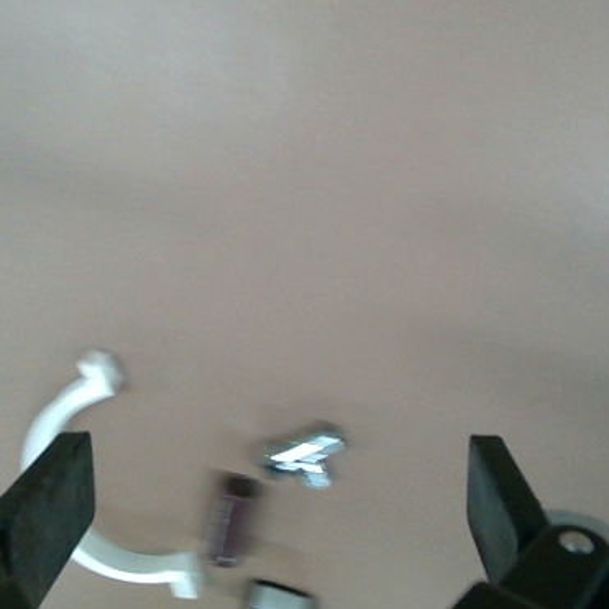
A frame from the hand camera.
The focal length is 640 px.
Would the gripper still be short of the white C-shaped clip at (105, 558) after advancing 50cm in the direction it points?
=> No.
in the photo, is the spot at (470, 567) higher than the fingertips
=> No.
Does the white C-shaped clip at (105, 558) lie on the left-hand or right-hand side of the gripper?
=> left
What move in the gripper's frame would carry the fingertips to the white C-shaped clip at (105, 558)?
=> Left 15.7cm, down 22.1cm, forward 30.8cm.
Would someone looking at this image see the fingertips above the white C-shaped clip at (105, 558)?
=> Yes.
